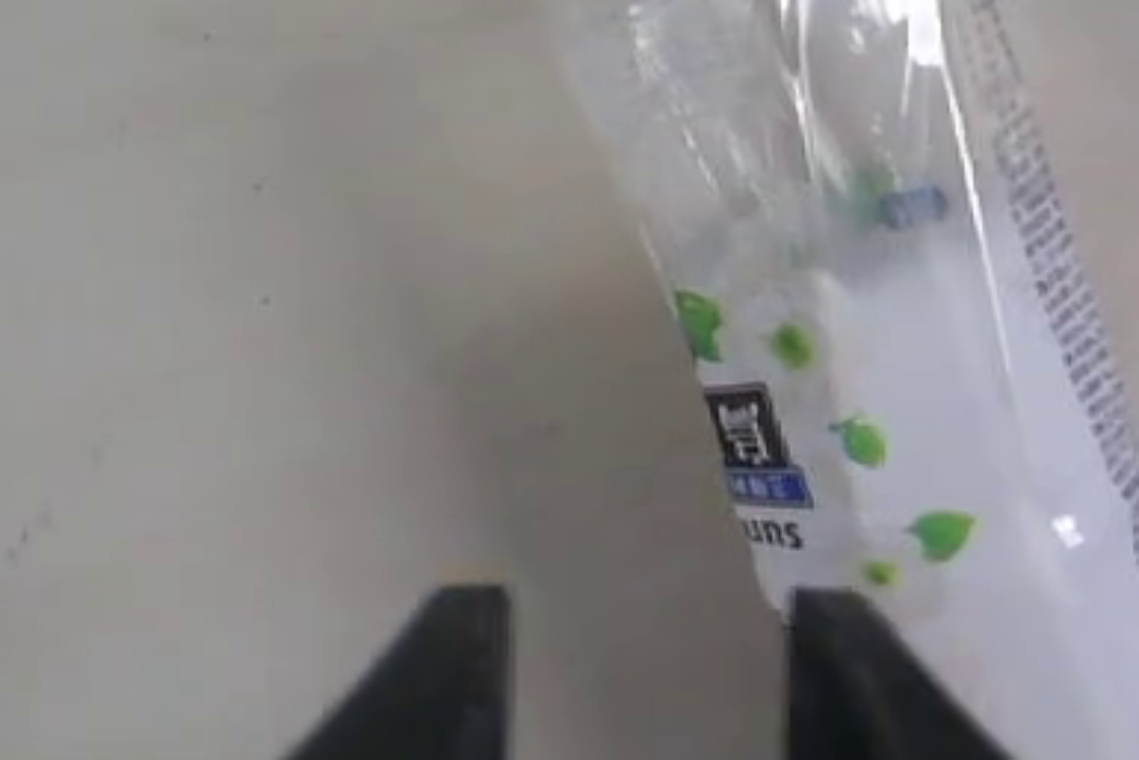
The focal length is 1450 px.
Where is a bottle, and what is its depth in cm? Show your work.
Pixel: (782, 45)
Endpoints: (722, 469), (1108, 345)
Span in pixels = √((1108 - 722)² + (469 - 345)²) = 405 px
True span ≈ 6.0 cm
Depth = focal length · true span / span in pixels = 1450 · 6.0 / 405 = 21.5 cm
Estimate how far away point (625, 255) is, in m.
0.263
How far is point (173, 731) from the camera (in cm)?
28.8
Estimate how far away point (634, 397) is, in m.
0.268
